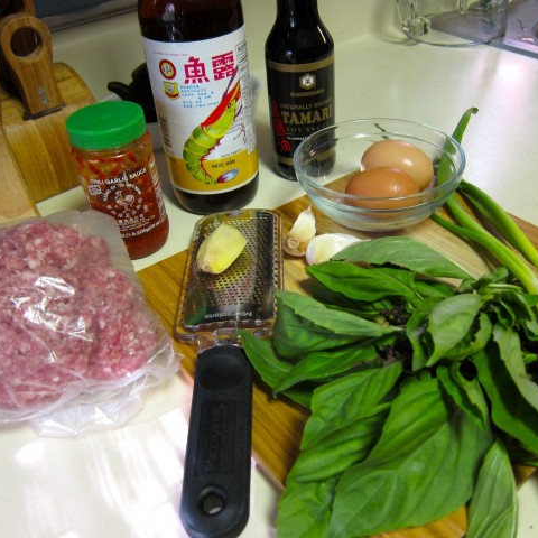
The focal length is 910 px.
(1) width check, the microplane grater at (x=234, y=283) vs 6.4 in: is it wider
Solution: No.
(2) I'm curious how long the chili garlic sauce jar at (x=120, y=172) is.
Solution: 5 in.
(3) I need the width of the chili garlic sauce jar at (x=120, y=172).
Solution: 2 in.
